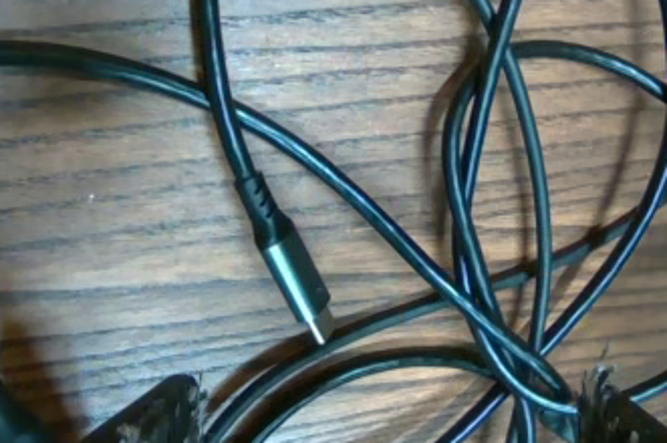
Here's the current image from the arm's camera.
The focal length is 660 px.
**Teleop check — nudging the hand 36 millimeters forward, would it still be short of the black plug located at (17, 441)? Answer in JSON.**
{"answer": false}

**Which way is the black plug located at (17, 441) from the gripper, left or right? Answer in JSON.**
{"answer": "left"}

